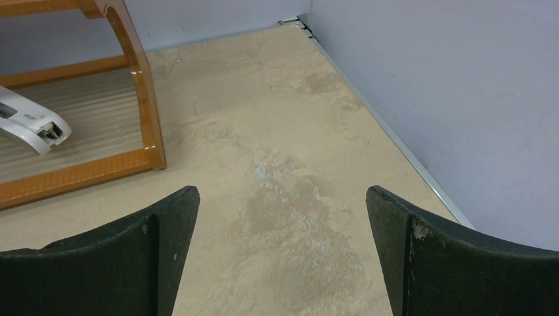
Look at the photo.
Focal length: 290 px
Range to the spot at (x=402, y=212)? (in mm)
The depth is 107mm.

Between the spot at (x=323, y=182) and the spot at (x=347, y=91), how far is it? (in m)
That's roughly 0.147m.

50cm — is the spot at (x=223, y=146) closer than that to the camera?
Yes.

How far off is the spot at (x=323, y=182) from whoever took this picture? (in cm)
Depth: 28.9cm.

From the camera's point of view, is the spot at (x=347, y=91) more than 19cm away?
Yes.

